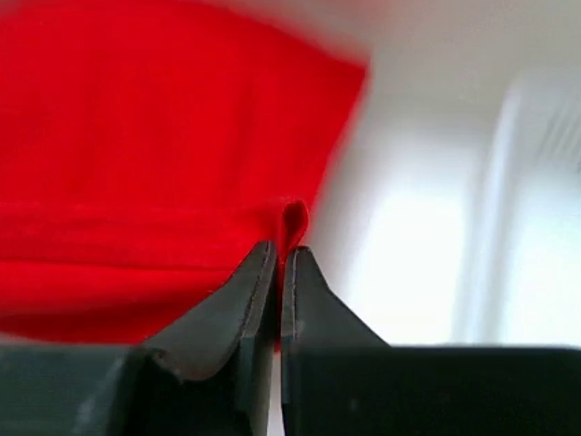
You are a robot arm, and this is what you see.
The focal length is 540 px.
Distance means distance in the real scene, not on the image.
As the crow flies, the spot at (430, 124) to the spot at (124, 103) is 30.3 centimeters.
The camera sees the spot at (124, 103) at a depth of 44.9 centimeters.
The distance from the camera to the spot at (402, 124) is 55.9 centimeters.
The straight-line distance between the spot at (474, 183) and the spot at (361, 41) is 17.9 centimeters.
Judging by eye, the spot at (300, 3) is 49.9 centimeters from the camera.
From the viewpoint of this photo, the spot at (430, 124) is 55.5 centimeters away.
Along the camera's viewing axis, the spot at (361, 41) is 52.7 centimeters out.
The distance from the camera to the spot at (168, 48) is 48.7 centimeters.
